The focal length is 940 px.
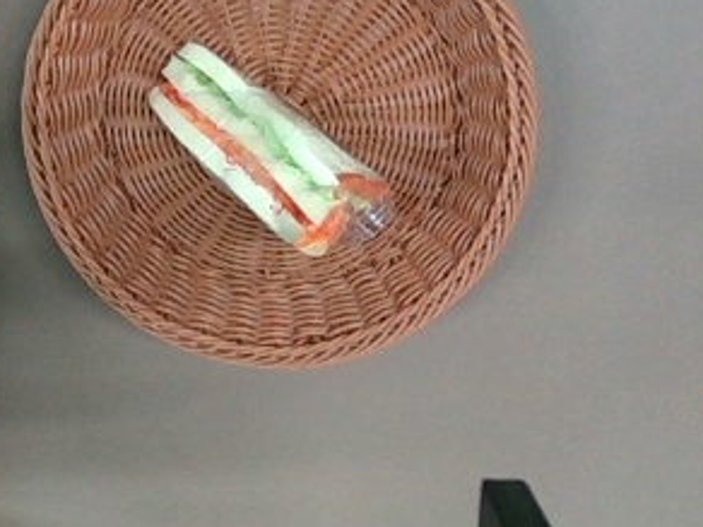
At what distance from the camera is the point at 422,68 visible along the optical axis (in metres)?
0.556

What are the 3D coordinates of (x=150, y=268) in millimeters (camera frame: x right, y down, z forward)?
(-126, 2, 579)

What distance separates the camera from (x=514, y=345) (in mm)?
642

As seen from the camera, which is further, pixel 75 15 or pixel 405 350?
pixel 405 350

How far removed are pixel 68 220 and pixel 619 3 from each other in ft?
1.164

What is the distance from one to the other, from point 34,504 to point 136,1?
1.225ft

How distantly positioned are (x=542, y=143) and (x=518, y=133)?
0.068 metres

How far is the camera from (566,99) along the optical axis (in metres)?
0.583

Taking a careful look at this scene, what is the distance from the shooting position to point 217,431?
0.659 meters

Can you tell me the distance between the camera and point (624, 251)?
62.1 centimetres

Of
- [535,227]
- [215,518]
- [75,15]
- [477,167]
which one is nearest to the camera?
[75,15]

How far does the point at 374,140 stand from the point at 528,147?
9.5 cm

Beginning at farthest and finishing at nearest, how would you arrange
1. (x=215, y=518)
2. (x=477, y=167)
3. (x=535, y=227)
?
(x=215, y=518)
(x=535, y=227)
(x=477, y=167)

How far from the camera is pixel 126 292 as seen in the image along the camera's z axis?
1.852 feet

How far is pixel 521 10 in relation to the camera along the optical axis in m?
0.562

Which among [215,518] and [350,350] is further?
[215,518]

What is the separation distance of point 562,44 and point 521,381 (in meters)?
0.228

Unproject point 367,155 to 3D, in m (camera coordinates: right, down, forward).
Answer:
(0.009, -0.067, 0.573)

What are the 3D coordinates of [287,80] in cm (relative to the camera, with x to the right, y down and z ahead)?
(-3.9, -11.1, 55.6)

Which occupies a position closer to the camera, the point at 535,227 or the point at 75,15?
the point at 75,15

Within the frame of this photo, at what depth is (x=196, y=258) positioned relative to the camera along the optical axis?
594 mm

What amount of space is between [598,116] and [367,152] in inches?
5.75

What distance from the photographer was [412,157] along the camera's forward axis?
1.893ft
